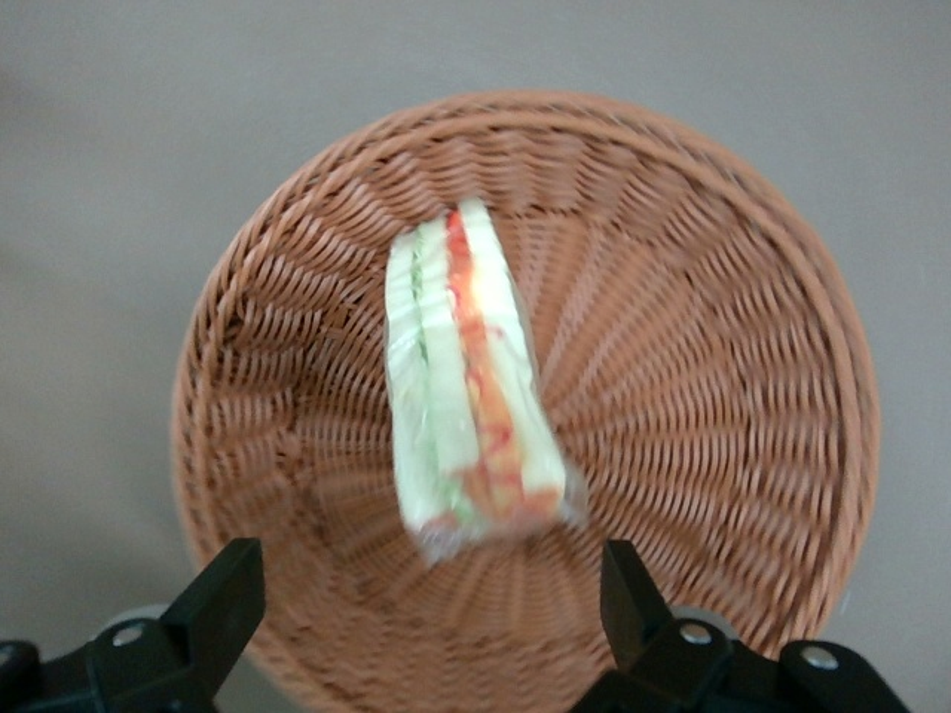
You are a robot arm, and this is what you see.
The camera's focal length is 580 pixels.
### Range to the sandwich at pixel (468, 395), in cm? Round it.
about 18 cm

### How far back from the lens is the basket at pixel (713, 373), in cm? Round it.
about 27 cm

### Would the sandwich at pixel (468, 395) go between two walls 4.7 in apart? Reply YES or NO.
YES

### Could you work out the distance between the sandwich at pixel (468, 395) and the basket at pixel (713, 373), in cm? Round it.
about 15 cm

